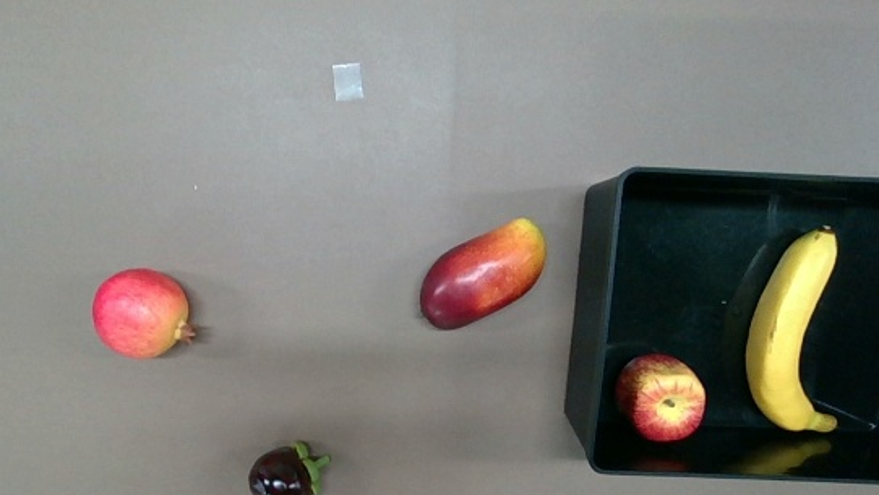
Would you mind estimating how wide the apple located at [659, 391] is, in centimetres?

7.8

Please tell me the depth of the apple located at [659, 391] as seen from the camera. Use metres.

0.527

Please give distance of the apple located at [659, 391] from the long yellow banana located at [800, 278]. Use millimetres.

159

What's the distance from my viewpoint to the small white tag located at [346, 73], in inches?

21.2

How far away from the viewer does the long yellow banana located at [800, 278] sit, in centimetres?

53.5

